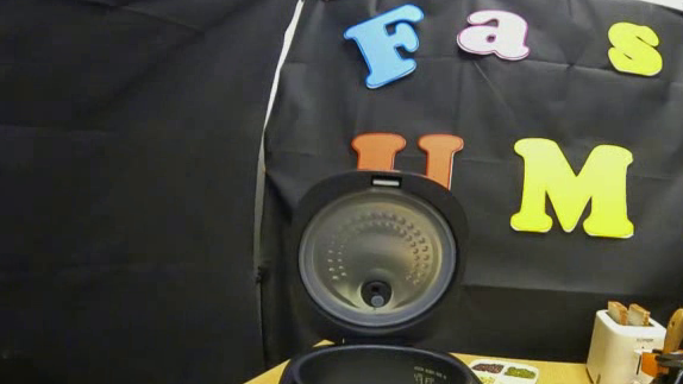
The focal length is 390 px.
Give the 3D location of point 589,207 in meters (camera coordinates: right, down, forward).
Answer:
(0.616, 0.022, 0.810)

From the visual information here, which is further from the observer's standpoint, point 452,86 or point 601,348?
point 452,86

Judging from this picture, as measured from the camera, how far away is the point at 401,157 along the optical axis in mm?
1027

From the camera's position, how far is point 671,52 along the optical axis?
79.3cm

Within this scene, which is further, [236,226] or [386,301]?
[236,226]

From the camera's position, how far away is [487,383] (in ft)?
1.83

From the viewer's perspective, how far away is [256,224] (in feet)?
3.70

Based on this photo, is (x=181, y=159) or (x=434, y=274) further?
(x=181, y=159)

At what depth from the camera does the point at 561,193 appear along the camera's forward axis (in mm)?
844

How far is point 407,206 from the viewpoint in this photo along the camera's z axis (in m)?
0.45

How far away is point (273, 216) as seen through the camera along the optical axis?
3.676 ft

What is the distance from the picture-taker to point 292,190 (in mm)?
1103

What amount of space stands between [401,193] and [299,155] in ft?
2.39

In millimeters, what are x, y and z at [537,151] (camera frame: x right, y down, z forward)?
(494, -137, 890)

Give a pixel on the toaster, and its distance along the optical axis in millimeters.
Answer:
(624, 353), 440 millimeters

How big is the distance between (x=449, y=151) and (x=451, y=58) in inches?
13.52

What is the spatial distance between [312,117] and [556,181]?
2.390ft

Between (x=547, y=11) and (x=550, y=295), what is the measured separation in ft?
3.30
